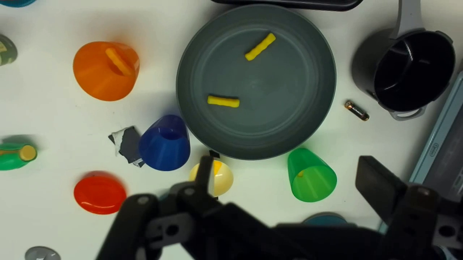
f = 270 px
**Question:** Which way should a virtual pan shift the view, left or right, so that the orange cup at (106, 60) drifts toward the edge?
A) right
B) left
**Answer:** A

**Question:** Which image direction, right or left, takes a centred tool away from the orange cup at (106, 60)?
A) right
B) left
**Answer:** A

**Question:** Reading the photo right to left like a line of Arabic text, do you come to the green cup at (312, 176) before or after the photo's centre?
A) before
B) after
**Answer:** A

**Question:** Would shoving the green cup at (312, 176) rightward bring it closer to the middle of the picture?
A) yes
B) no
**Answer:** B

